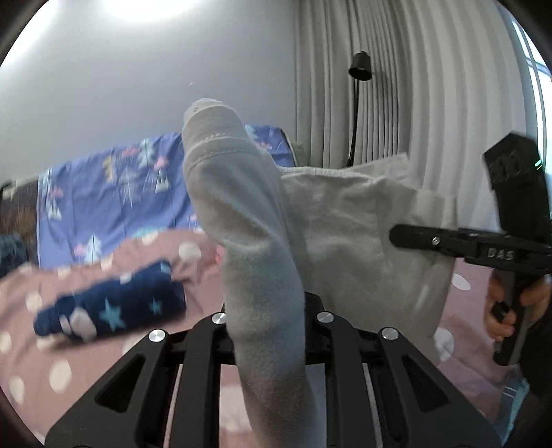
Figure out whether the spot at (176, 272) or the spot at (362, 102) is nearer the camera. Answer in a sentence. The spot at (176, 272) sits closer.
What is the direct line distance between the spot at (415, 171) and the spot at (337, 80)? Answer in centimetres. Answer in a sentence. They're about 76.5 centimeters apart.
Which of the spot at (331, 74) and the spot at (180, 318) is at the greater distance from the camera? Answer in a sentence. The spot at (331, 74) sits farther back.
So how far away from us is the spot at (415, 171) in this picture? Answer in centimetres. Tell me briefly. Close to 93.8 centimeters.
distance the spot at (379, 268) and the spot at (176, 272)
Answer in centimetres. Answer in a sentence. I get 53.3 centimeters.
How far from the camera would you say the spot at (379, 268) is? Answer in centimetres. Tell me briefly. 12.5 centimeters or so.
